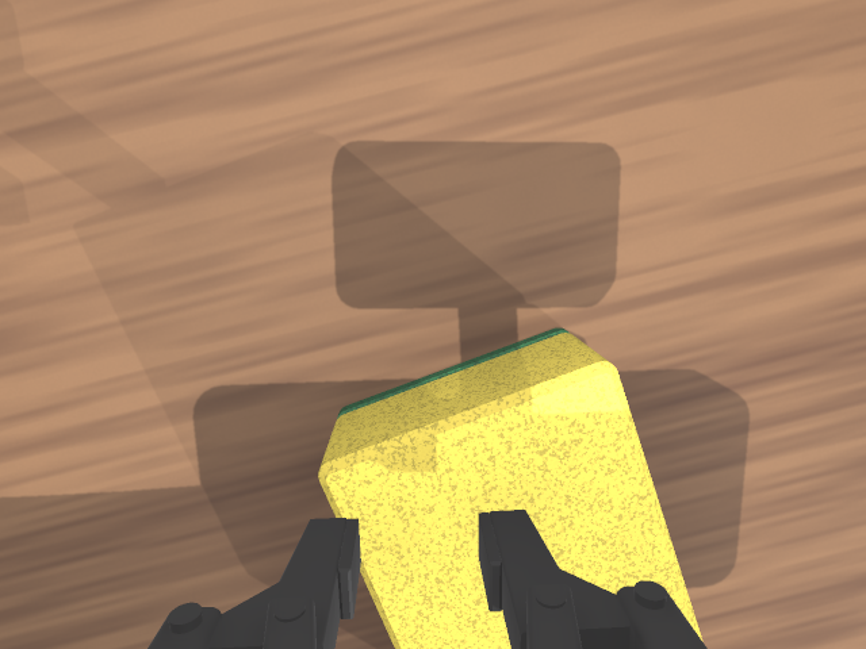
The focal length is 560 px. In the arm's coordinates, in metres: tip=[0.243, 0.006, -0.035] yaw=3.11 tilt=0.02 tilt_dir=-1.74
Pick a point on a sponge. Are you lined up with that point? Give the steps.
Sponge: at (487, 456)
Spot straight below the gripper: (418, 510)
Error right in the image ≈ 0.016 m
Error up in the image ≈ 0.012 m
Image right, in the arm's axes = (cos(yaw), sin(yaw)) = (cos(3.11), sin(3.11)) = (-1.000, 0.032)
Image up, in the arm's axes = (-sin(yaw), cos(yaw)) = (-0.032, -1.000)
Move = error right × image right + error up × image up = 0.016 × (-1.000, 0.032) + 0.012 × (-0.032, -1.000) = (-0.016, -0.011) m
Goal = tip + move = (0.243, 0.006) + (-0.016, -0.011) = (0.227, -0.005) m
Length of the move = √((-0.016)² + (-0.011)²) = 0.019 m
Lined up (within 0.02 m)? 0.019 < 0.02, so yes
